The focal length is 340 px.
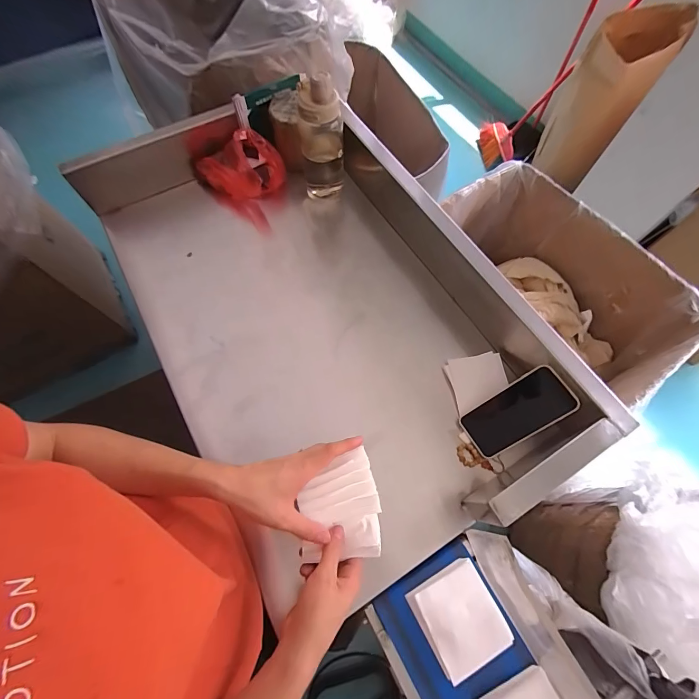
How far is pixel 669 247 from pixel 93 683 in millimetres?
1908

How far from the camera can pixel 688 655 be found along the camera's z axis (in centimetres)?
49.5

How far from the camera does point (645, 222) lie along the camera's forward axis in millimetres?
1349

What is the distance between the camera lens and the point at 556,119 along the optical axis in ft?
5.046

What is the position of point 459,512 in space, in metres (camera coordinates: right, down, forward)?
(0.159, 0.235, 0.496)

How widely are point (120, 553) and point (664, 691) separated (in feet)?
1.698

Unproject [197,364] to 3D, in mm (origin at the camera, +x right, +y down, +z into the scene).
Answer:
(-253, 24, 572)

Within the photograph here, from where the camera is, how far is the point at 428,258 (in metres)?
0.681

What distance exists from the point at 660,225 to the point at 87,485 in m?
1.869

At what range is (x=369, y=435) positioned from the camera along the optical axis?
53.5 cm

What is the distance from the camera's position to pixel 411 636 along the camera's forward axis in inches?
17.24

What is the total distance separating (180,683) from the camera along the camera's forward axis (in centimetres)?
24.5

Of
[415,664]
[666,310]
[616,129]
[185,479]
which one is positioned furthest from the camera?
[616,129]

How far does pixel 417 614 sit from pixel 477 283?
1.562ft

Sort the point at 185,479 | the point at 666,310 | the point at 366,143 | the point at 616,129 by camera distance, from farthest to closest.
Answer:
the point at 616,129 > the point at 666,310 > the point at 366,143 > the point at 185,479

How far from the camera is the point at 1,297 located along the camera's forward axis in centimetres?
100.2

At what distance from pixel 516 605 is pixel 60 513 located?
0.470 m

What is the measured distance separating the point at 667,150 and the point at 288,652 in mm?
1717

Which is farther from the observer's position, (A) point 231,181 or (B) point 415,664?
(A) point 231,181

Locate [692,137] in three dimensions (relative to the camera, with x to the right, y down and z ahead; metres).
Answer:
(1.099, -0.680, 1.100)

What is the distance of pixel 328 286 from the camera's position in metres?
0.647

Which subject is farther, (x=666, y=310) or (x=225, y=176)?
(x=666, y=310)

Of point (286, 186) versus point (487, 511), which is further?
point (286, 186)
